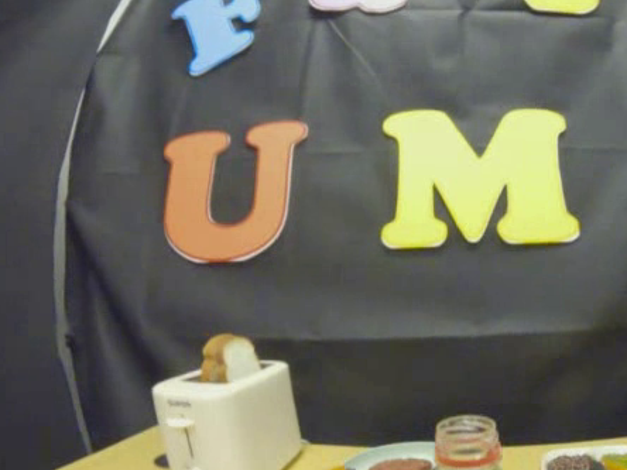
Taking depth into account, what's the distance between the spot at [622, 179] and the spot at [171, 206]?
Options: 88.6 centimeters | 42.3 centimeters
88.6 centimeters

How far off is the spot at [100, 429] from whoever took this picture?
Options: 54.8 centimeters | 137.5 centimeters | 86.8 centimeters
86.8 centimeters

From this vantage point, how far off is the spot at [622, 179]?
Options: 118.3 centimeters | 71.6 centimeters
71.6 centimeters

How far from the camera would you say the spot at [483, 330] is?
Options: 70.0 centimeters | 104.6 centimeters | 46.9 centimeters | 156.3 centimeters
70.0 centimeters

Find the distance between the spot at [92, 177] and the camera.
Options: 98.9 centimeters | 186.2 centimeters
98.9 centimeters

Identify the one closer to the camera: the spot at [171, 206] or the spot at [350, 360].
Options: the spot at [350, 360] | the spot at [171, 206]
the spot at [350, 360]

